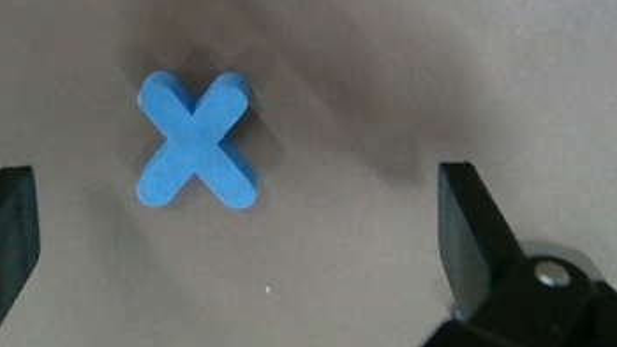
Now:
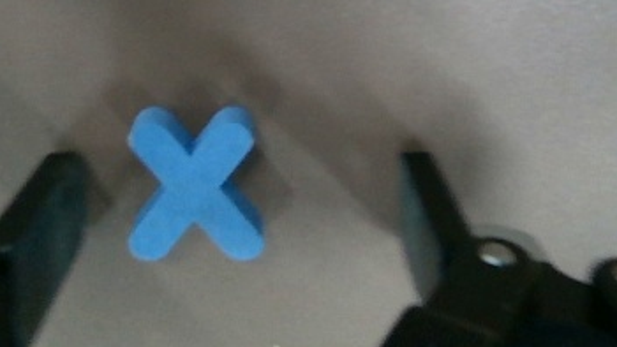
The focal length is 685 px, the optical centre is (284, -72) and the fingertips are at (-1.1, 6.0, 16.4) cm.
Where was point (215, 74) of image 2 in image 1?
[217, 42]
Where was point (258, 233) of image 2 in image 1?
[252, 185]
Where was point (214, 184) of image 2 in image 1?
[213, 140]
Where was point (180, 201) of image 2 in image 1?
[182, 155]
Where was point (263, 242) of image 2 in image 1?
[257, 193]
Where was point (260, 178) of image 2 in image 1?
[256, 137]
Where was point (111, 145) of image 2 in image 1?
[122, 103]
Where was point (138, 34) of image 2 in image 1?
[147, 5]
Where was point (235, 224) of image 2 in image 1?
[231, 177]
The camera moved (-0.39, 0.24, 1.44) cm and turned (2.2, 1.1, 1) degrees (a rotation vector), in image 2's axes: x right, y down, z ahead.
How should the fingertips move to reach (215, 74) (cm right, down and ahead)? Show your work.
In image 1: (217, 42)
Lens distortion: small
Corrected for the turn = (217, 42) rotated by (-2.2, -1.1, -1) degrees = (205, 71)
Disparity in x = 205 − 215 = -10 px
Pixels from centre = 205 − 284 = -79 px
Depth = (focal length × move right − pixels from centre × move ahead) ÷ disparity = (685 × (-0.39) − (-79) × 1.44) ÷ (-10) = (-267.15 − (-113.76)) ÷ (-10) = -153.39 ÷ (-10) = 15.3 cm
Right of the camera = (x − centre x) × depth ÷ focal length = (215 − 284) × 15.3 ÷ 685 = -1.5 cm
Down from the camera = (y − centre y) × depth ÷ focal length = (74 − (-72)) × 15.3 ÷ 685 = 3.3 cm
Offset = (right, down, depth) − fingertips = (-1.5, 3.3, 15.3) − (-1.1, 6.0, 16.4) = (-0.4, -2.7, -1.1) cm
Between the fingers? no
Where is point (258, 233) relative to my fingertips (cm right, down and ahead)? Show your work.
In image 1: (252, 185)
Lens distortion: small
Corrected for the turn = (252, 185) rotated by (-2.2, -1.1, -1) degrees = (243, 216)
Disparity in y = 216 − 233 = -17 px
Pixels from centre = 216 − (-72) = 288 px
Depth = (focal length × move down − pixels from centre × move ahead) ÷ disparity = (685 × 0.24 − 288 × 1.44) ÷ (-17) = (164.4 − 414.72) ÷ (-17) = -250.32 ÷ (-17) = 14.7 cm
Right of the camera = (x − centre x) × depth ÷ focal length = (258 − 284) × 14.7 ÷ 685 = -0.6 cm
Down from the camera = (y − centre y) × depth ÷ focal length = (233 − (-72)) × 14.7 ÷ 685 = 6.5 cm
Offset = (right, down, depth) − fingertips = (-0.6, 6.5, 14.7) − (-1.1, 6.0, 16.4) = (0.5, 0.5, -1.7) cm
Between the fingers? yes
